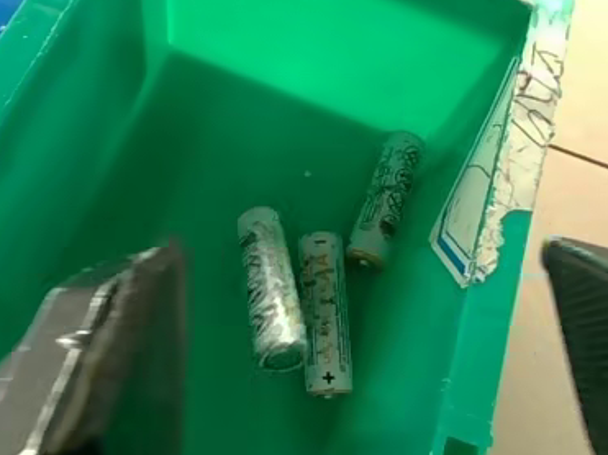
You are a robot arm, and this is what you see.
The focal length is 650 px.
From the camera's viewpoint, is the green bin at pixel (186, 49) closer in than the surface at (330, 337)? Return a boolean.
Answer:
False
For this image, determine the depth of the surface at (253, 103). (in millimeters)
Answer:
233
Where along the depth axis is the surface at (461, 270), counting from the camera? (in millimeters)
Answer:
150
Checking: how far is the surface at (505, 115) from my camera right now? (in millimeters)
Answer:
169
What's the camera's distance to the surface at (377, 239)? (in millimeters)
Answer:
212
